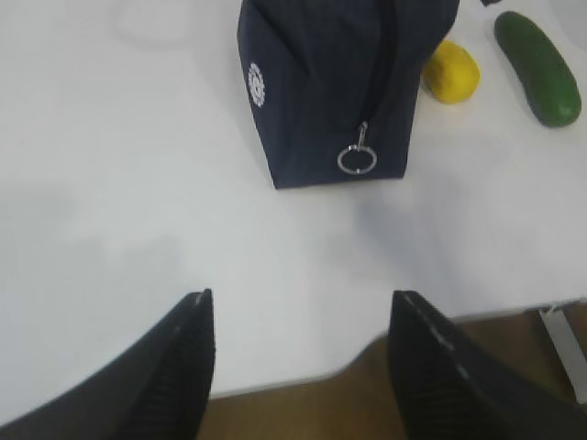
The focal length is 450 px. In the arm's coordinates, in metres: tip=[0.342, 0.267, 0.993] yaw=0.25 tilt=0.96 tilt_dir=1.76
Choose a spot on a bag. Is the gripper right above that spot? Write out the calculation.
Bag: pixel (336, 82)
Spot straight below the gripper: (270, 435)
Offset right in the image: about 0.028 m
Offset up in the image: about 0.183 m
Image right, in the arm's axes = (cos(yaw), sin(yaw)) = (cos(0.25), sin(0.25)) = (0.969, 0.247)
Image up, in the arm's axes = (-sin(yaw), cos(yaw)) = (-0.247, 0.969)
Move = offset right * image right + offset up * image up = 0.028 * (0.969, 0.247) + 0.183 * (-0.247, 0.969) = (-0.018, 0.184) m
Target = tip + move = (0.342, 0.267) + (-0.018, 0.184) = (0.324, 0.451) m
Length of the move = sqrt((-0.018)^2 + 0.184^2) = 0.185 m
Lined up (within 0.02 m)? 0.185 >= 0.02, so no
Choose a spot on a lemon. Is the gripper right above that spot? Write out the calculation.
Lemon: pixel (452, 72)
Spot straight below the gripper: (270, 435)
Offset right in the image: about 0.153 m
Offset up in the image: about 0.296 m
Image right, in the arm's axes = (cos(yaw), sin(yaw)) = (cos(0.25), sin(0.25)) = (0.969, 0.247)
Image up, in the arm's axes = (-sin(yaw), cos(yaw)) = (-0.247, 0.969)
Move = offset right * image right + offset up * image up = 0.153 * (0.969, 0.247) + 0.296 * (-0.247, 0.969) = (0.075, 0.325) m
Target = tip + move = (0.342, 0.267) + (0.075, 0.325) = (0.417, 0.592) m
Length of the move = sqrt(0.075^2 + 0.325^2) = 0.334 m
Lined up (within 0.02 m)? 0.334 >= 0.02, so no
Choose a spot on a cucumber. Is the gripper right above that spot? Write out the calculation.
Cucumber: pixel (537, 67)
Spot straight below the gripper: (270, 435)
Offset right in the image: about 0.244 m
Offset up in the image: about 0.320 m
Image right, in the arm's axes = (cos(yaw), sin(yaw)) = (cos(0.25), sin(0.25)) = (0.969, 0.247)
Image up, in the arm's axes = (-sin(yaw), cos(yaw)) = (-0.247, 0.969)
Move = offset right * image right + offset up * image up = 0.244 * (0.969, 0.247) + 0.320 * (-0.247, 0.969) = (0.157, 0.370) m
Target = tip + move = (0.342, 0.267) + (0.157, 0.370) = (0.499, 0.637) m
Length of the move = sqrt(0.157^2 + 0.370^2) = 0.402 m
Lined up (within 0.02 m)? 0.402 >= 0.02, so no
